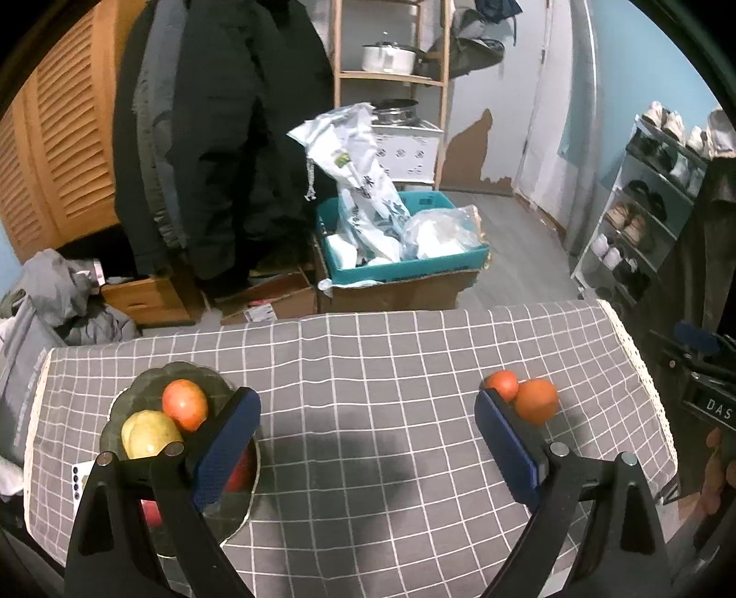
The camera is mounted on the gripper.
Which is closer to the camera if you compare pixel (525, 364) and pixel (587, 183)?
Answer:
Pixel (525, 364).
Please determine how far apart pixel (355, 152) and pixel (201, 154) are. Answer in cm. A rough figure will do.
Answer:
32 centimetres.
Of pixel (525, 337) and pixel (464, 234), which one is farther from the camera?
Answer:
Pixel (464, 234).
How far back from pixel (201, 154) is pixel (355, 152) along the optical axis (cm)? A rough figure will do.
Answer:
17 centimetres.
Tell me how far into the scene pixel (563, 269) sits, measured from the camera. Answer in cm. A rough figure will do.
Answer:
117 centimetres.
